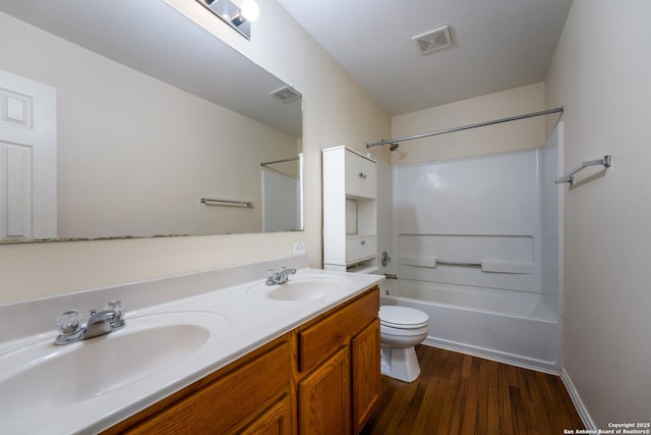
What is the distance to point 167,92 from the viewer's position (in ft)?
3.27

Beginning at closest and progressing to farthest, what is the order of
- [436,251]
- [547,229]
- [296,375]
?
[296,375] < [547,229] < [436,251]

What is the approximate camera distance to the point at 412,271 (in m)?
2.98

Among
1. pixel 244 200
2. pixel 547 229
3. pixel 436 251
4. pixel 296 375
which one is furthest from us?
pixel 436 251

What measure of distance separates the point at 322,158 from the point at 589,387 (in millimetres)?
1974

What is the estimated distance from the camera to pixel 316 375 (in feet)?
2.86

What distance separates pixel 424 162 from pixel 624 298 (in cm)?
218

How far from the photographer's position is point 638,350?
89 centimetres

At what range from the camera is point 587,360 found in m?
1.32

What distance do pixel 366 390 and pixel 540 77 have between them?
299 cm

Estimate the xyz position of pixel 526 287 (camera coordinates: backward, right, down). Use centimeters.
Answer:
(-242, 194, 68)

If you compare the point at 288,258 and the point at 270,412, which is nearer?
the point at 270,412

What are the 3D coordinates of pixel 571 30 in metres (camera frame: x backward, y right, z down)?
(-1.57, 1.53, -1.17)

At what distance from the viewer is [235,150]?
1.26 metres

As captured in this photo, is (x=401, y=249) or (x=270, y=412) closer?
(x=270, y=412)

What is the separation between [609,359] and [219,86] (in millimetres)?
2140

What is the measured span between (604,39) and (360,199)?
1578 millimetres

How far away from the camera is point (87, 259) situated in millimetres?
796

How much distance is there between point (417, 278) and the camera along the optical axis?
9.68ft

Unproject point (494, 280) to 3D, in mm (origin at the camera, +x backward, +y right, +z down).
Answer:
(-2566, 1731, 645)

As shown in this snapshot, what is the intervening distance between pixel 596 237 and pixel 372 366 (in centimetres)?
127

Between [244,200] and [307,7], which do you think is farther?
[307,7]

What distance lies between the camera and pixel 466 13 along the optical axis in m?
1.61
